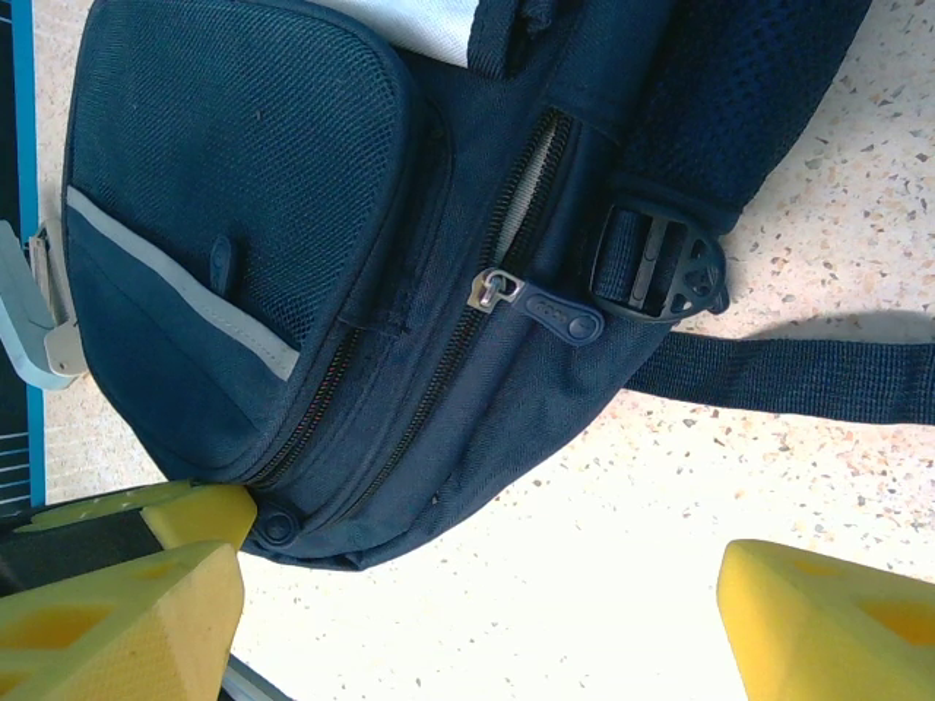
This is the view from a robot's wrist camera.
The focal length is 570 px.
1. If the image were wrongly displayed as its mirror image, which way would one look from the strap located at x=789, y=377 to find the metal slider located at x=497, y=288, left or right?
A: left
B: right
B
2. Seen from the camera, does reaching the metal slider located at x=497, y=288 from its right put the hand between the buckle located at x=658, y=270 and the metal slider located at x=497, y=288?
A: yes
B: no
A
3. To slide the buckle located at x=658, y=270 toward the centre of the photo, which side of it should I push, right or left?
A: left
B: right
B
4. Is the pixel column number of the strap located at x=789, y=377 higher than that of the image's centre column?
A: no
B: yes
B
